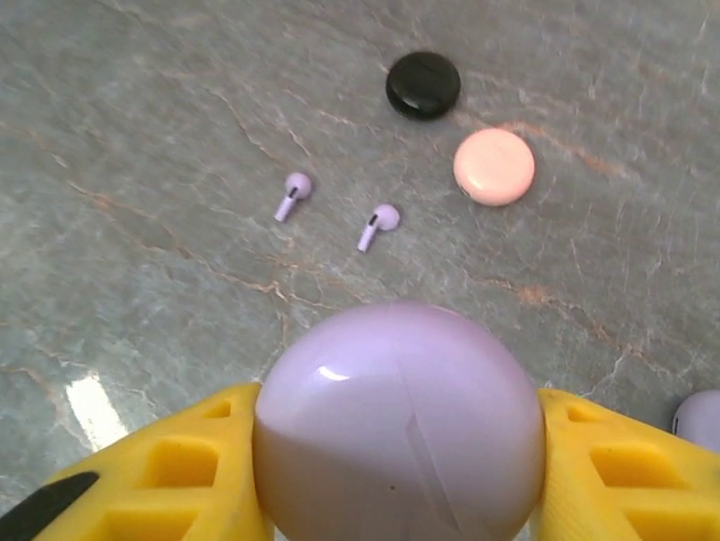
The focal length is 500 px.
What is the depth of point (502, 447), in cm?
7.4
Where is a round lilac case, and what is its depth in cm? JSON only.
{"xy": [400, 420], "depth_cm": 7.4}
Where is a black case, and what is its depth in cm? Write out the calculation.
Position in the image: (422, 83)
Endpoints: (385, 86), (460, 86)
Size in the image = 460 - 385 = 75 px
True size ~ 4.9 cm
Distance from the camera = focal length * true size / size in the image = 500 * 4.9 / 75 = 32.7 cm
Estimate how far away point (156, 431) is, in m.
0.072
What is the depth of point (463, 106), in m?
0.338
